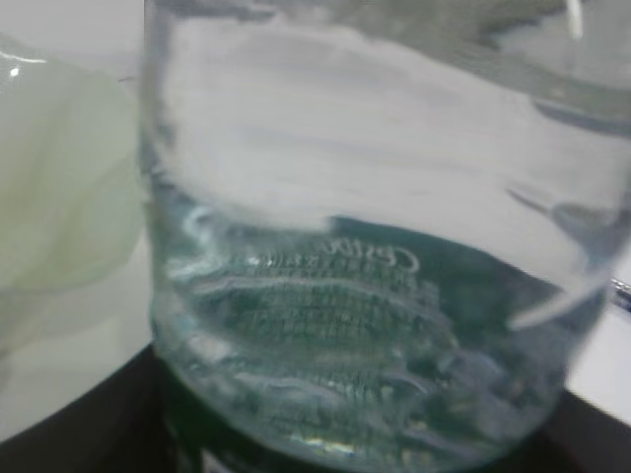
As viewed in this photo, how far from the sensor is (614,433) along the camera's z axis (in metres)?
0.07

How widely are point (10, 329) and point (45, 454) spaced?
9.5 cm

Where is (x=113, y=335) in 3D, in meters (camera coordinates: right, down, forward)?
(-0.062, 0.035, 0.149)

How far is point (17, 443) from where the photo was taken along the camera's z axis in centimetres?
6.8

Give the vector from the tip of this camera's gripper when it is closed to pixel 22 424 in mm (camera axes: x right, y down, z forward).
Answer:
(-75, 19, 0)

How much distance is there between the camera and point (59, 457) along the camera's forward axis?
0.209 ft

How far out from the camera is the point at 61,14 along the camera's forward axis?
433 millimetres

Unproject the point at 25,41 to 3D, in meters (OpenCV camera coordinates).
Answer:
(-0.217, -0.133, 0.365)

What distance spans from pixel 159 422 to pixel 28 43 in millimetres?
371

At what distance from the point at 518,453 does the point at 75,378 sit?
11.3 cm

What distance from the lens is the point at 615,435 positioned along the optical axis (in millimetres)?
70

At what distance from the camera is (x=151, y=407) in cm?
8.4

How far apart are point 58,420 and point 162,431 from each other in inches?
0.81

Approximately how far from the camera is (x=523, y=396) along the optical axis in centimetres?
8.2

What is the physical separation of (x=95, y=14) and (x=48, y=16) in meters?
0.04

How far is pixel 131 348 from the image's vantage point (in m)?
0.15

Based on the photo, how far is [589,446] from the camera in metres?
0.07

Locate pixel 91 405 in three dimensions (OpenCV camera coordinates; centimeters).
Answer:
(-3.6, 3.0, 7.9)

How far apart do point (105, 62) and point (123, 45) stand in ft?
0.16
